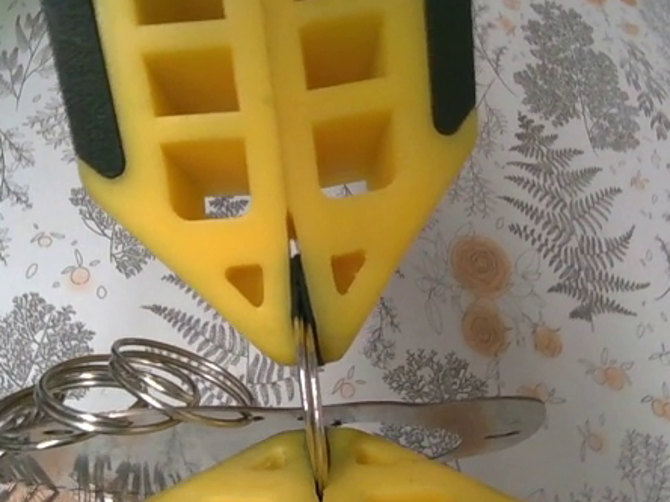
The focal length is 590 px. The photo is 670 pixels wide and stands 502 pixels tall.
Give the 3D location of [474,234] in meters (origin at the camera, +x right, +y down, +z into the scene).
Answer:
(0.086, -0.010, 0.366)

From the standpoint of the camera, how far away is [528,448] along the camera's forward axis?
0.31 meters

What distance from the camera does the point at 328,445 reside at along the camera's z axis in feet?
0.27

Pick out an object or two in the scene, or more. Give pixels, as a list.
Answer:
- keyring (311, 395)

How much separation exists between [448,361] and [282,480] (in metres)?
0.26

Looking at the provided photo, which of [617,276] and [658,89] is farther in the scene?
[658,89]

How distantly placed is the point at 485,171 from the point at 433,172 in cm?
33.0

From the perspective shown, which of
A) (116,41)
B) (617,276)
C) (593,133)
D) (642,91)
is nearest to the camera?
(116,41)

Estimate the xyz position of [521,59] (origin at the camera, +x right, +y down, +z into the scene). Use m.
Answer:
(0.144, -0.148, 0.456)

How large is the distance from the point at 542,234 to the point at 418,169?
0.33 meters

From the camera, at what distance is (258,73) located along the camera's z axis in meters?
0.07

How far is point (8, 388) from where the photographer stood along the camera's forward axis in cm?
25.4

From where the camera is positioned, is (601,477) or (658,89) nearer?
(601,477)

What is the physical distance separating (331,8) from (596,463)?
31.8cm

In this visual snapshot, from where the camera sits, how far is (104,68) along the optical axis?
0.226 ft

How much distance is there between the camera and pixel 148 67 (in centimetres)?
7.0

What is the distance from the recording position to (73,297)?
279mm

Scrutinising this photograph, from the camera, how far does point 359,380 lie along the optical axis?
11.88 inches
